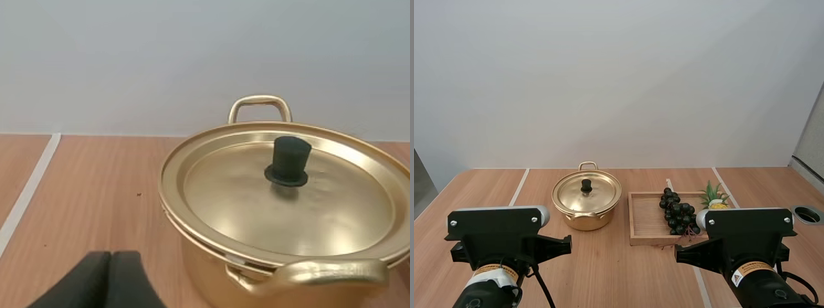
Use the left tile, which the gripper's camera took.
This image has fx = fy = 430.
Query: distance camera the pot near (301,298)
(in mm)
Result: 233
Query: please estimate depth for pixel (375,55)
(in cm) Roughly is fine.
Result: 46
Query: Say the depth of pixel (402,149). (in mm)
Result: 496
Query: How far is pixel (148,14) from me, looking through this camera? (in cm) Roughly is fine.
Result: 43
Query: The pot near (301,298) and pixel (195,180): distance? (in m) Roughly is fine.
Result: 0.10
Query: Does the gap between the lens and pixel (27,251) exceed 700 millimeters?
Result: no
